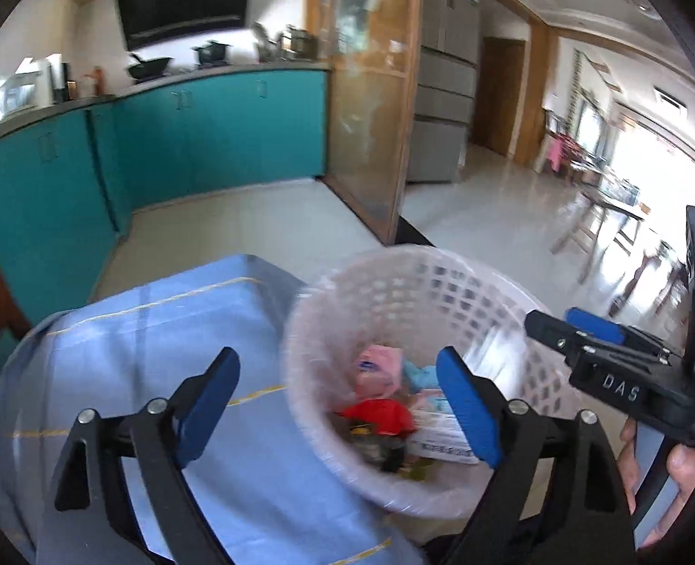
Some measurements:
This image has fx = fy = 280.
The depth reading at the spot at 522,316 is 0.274 m.
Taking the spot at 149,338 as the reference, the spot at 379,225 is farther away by 1.020 m.
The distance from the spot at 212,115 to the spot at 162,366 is 1.514 m.
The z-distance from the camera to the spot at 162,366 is 0.215 m.
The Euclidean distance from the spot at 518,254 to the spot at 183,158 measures 1.966 m.
